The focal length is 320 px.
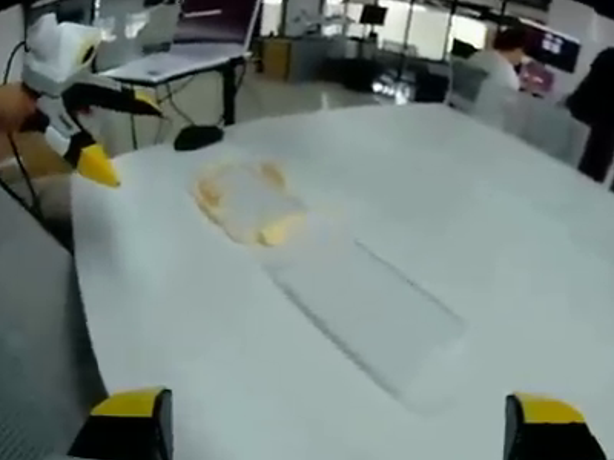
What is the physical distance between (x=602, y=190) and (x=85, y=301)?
115.9cm

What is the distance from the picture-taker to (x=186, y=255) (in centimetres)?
33.3

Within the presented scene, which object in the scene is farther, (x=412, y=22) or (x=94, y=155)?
(x=412, y=22)

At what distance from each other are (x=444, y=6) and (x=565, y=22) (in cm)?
210.1

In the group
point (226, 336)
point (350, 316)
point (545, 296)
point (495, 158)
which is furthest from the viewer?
point (495, 158)

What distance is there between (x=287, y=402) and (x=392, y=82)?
5.145 m

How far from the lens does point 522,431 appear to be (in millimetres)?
65

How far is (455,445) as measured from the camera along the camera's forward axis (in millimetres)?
179

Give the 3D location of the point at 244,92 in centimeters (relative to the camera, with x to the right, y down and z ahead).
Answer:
(-84.9, -183.9, 402.8)

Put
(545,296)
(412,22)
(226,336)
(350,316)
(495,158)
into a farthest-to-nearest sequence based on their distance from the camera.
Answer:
(412,22), (495,158), (545,296), (350,316), (226,336)

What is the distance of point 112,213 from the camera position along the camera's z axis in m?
0.392

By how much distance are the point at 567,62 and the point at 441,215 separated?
3433mm

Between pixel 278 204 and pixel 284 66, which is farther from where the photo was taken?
pixel 284 66

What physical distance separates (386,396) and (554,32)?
3.804 metres

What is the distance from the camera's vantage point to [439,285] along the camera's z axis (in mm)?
315

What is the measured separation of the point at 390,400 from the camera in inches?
8.36

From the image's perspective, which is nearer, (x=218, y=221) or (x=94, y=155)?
(x=94, y=155)

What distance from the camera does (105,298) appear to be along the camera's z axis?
0.903ft

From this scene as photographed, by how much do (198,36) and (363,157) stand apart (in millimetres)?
571

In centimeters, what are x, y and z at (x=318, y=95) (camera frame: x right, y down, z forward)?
(12.9, -179.5, 408.1)

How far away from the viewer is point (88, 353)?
0.234 meters

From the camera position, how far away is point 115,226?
1.213 ft

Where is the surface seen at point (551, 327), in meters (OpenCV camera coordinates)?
(0.263, 0.102, 0.266)
